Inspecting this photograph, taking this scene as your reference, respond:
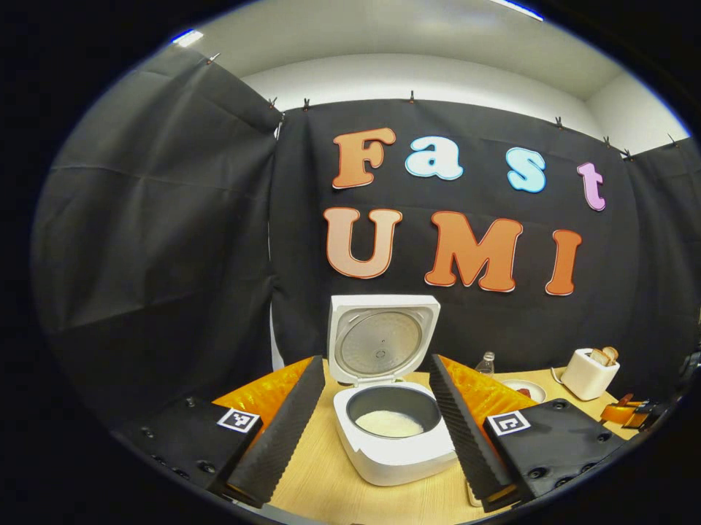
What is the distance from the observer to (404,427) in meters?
0.41

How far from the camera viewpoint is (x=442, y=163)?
0.80m

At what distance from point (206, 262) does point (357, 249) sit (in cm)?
57.4

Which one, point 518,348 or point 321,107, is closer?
point 518,348

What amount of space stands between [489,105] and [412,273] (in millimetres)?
1019

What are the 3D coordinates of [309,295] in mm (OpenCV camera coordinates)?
(-187, 167, 1025)

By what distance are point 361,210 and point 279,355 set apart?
2.917 feet

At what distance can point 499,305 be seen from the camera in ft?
2.45

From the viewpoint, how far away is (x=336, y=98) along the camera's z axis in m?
0.90

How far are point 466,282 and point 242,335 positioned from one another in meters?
0.93

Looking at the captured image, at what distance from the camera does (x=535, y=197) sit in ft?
2.23

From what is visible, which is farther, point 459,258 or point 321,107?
point 321,107

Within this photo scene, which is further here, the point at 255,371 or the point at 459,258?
the point at 255,371

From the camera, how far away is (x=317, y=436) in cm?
41.8

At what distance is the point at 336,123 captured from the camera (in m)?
0.90

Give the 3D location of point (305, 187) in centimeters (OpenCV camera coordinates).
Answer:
(-20.6, -37.5, 97.8)

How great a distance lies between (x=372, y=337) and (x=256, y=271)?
2.334 ft

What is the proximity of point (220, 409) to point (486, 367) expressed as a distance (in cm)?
65.0

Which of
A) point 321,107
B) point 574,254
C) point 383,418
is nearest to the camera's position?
point 383,418

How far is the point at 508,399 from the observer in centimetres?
7.1

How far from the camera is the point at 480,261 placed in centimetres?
76.3

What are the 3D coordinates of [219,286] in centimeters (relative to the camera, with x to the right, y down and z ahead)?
(-49.2, 9.7, 77.2)

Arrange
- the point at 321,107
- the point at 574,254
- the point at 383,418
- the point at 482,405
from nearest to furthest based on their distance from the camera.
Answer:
1. the point at 482,405
2. the point at 383,418
3. the point at 574,254
4. the point at 321,107
